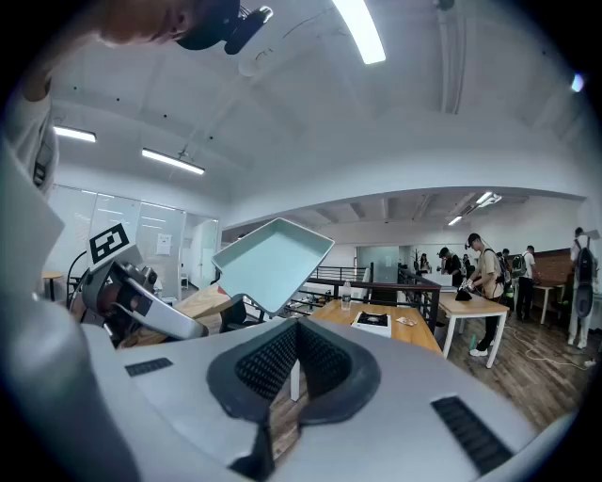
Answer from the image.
Let me know the depth of the spot seen at (373, 324). (in centimeters)
=> 81 cm
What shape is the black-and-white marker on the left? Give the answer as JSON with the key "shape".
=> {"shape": "square"}
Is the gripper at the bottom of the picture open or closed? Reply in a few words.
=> Slightly open
Where along the depth axis is the spot seen at (272, 259), counting from the camera? (in centimeters)
=> 28 cm
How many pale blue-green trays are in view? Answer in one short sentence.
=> There is one pale blue-green tray.
